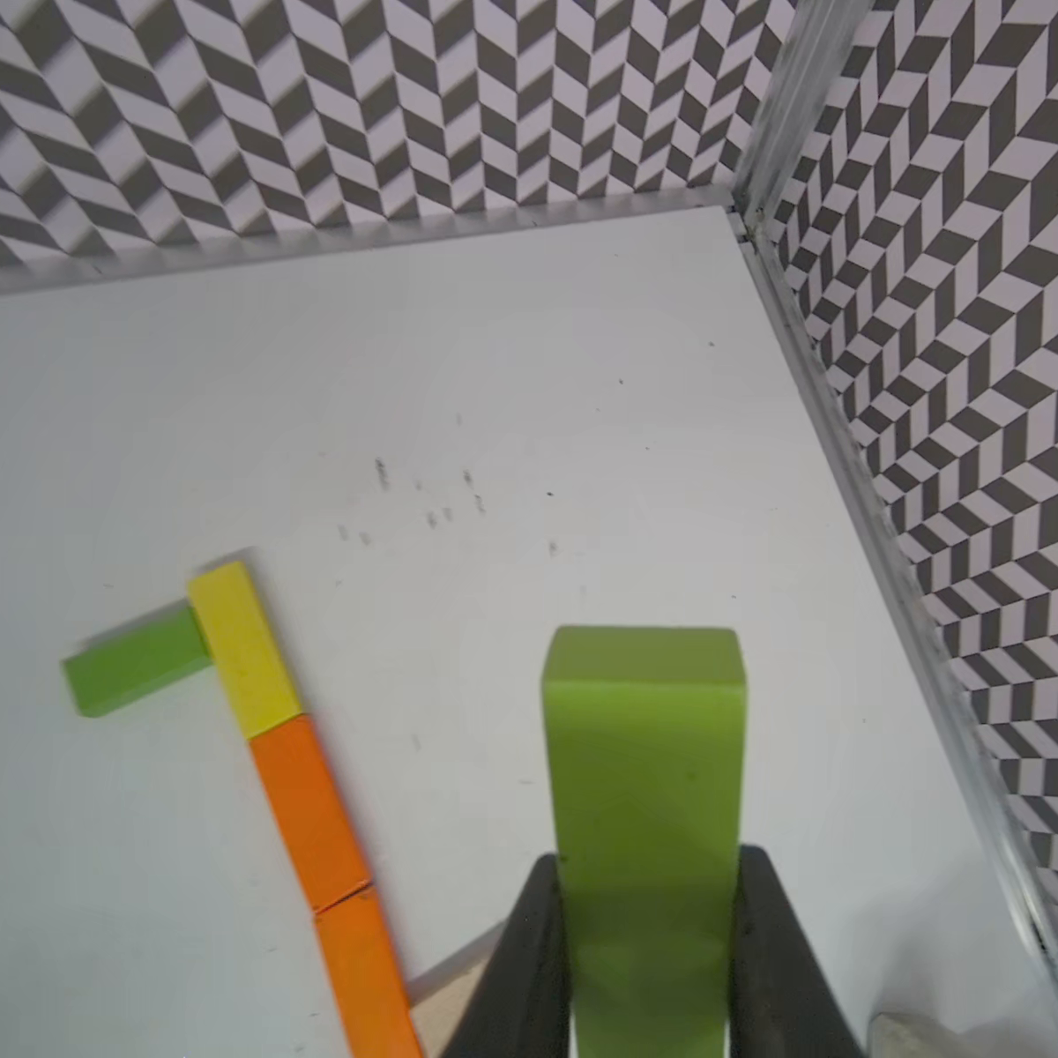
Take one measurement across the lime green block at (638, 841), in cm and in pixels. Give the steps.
Real size ≈ 2.4 cm
Opposite edges: (557, 841), (740, 841)
Size in pixels = 740 − 557 = 183 px
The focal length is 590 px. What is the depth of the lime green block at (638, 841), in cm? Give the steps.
Depth = focal length × real size / size in pixels = 590 × 2.4 / 183 = 7.7 cm
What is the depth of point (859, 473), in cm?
47.1
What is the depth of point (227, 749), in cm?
31.3
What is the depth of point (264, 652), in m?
0.325
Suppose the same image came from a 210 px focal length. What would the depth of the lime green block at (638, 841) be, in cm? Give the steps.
Depth = focal length × real size / size in pixels = 210 × 2.4 / 183 = 2.8 cm
